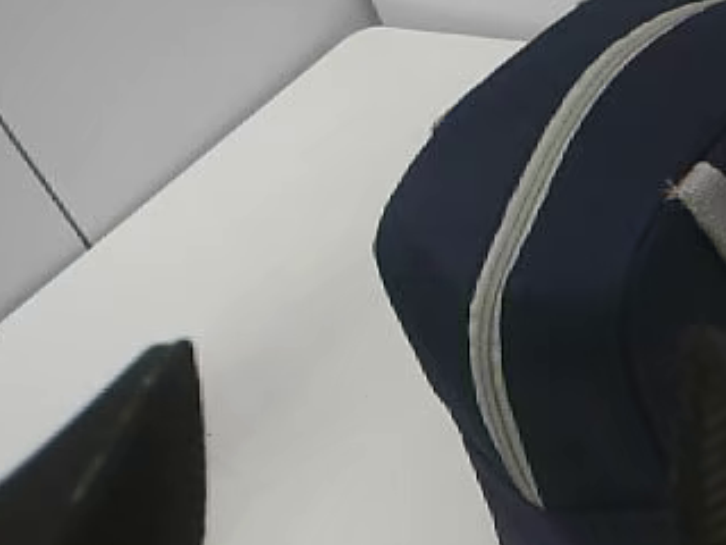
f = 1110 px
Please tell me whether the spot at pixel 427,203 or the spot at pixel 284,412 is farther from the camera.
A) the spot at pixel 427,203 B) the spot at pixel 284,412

B) the spot at pixel 284,412

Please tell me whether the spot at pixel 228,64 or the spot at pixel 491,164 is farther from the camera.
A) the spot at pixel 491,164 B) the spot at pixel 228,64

B) the spot at pixel 228,64

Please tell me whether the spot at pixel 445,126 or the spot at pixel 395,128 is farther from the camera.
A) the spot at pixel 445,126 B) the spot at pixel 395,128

B) the spot at pixel 395,128

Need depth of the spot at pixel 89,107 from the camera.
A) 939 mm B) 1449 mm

A) 939 mm

